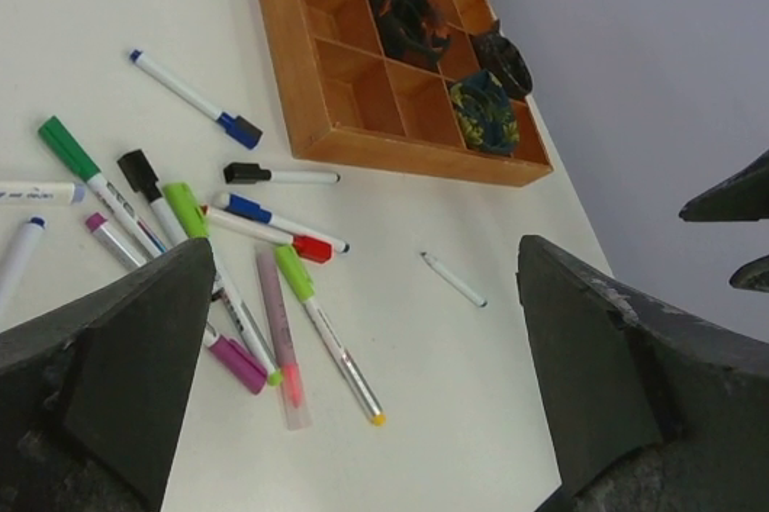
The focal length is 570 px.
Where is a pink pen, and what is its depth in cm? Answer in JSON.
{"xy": [293, 393], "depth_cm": 35.0}
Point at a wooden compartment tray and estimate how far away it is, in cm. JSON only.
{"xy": [360, 108], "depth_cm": 52.2}
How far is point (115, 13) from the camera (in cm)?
38.9
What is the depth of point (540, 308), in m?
0.128
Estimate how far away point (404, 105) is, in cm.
57.7
